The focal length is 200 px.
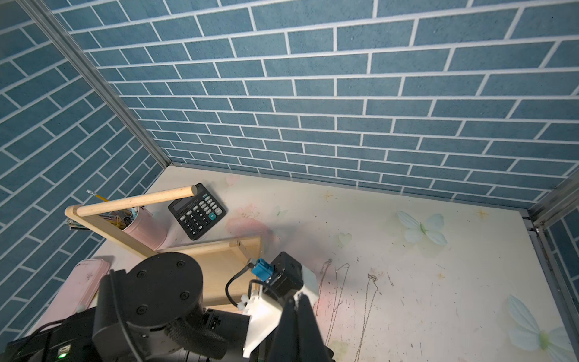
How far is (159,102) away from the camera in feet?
2.05

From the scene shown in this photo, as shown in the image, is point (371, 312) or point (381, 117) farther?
point (381, 117)

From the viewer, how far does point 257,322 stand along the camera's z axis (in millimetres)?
198

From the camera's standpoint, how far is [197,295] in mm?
147

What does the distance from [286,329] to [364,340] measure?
0.42 meters

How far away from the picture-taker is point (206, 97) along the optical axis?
0.56 metres

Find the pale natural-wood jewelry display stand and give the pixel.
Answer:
(216, 266)

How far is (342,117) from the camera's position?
479 mm

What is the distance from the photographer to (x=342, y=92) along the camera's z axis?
437mm

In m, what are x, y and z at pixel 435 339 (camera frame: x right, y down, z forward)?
(0.268, 0.264, 0.378)

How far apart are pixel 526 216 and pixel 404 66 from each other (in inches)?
18.25

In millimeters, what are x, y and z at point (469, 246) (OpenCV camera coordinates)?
(409, 125, 467)

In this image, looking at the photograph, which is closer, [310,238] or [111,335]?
[111,335]

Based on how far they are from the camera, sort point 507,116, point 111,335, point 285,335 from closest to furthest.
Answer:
1. point 285,335
2. point 111,335
3. point 507,116

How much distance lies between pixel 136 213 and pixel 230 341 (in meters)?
0.50

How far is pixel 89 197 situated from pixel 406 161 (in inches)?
37.26

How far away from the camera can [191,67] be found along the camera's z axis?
0.50 m

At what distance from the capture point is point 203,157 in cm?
77.8
